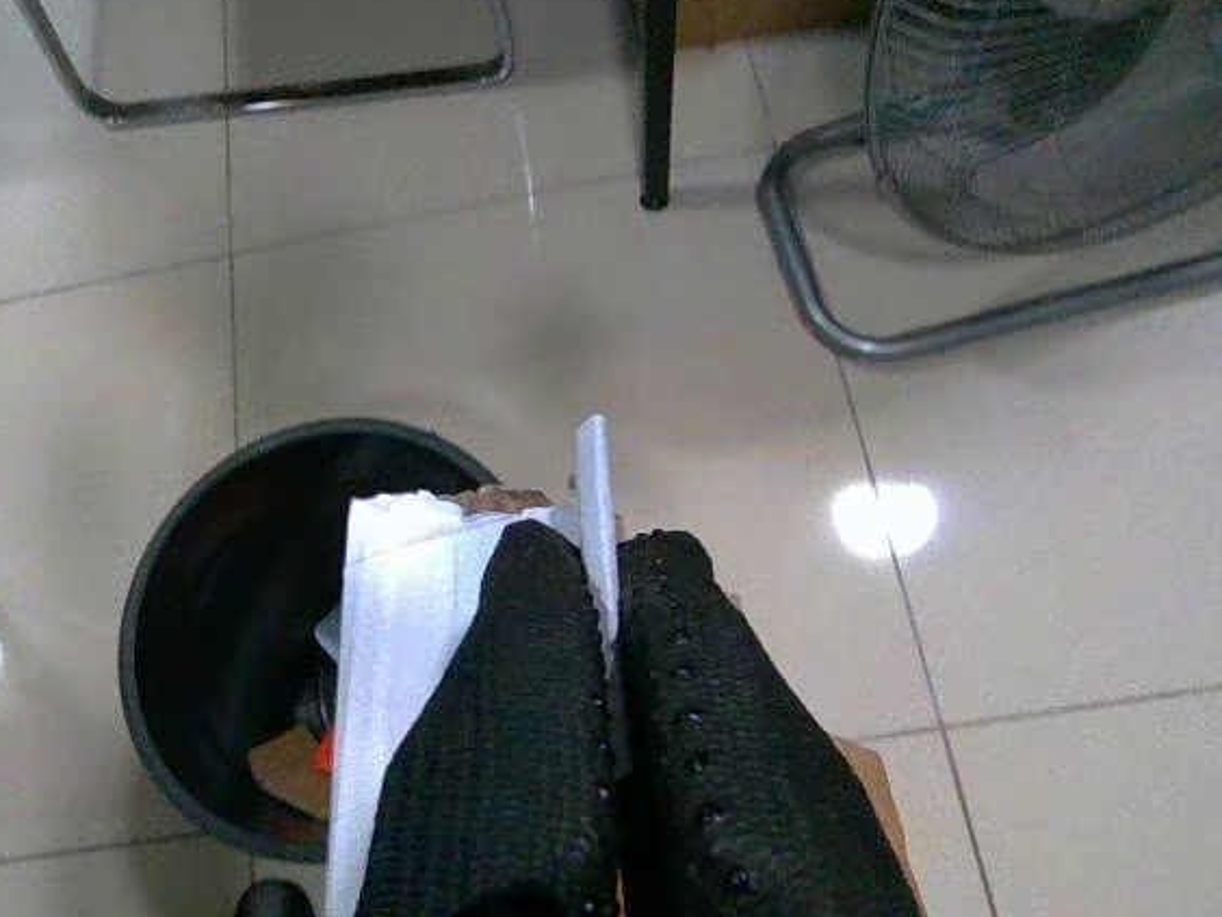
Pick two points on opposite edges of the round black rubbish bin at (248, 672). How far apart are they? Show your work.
Physical span ≈ 23.4 cm
Endpoints: (185, 812), (362, 420)
Apparent span = √((362 - 185)² + (812 - 420)²) = 430 px
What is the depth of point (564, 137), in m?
0.86
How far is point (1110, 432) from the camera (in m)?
0.71
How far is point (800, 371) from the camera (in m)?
0.76
